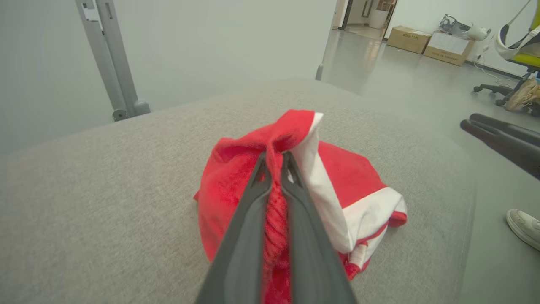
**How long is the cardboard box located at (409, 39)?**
around 0.53 meters

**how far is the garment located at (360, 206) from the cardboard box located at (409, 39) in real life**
Approximately 3.82 meters.

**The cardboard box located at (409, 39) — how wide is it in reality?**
About 0.30 meters.

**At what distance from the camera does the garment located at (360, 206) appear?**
0.18 meters, roughly.

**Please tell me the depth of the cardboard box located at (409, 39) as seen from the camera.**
About 2.99 meters.

